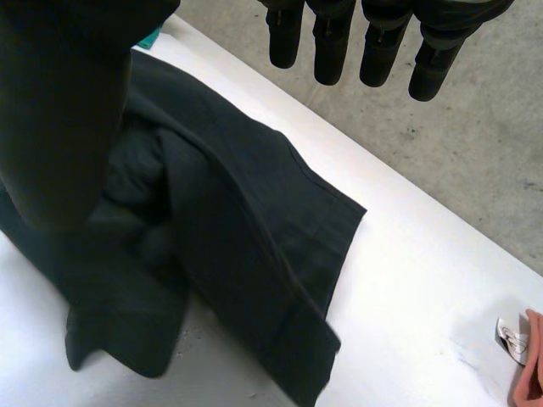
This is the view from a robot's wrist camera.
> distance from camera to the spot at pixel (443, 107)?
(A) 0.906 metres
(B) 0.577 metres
B
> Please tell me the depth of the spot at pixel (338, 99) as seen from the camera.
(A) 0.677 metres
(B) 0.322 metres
A
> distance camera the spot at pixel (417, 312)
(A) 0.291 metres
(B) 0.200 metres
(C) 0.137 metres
A
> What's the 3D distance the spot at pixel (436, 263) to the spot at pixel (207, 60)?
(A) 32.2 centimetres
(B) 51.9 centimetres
B
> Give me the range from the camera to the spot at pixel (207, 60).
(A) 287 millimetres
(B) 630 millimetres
B
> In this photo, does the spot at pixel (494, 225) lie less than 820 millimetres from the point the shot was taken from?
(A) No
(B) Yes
B
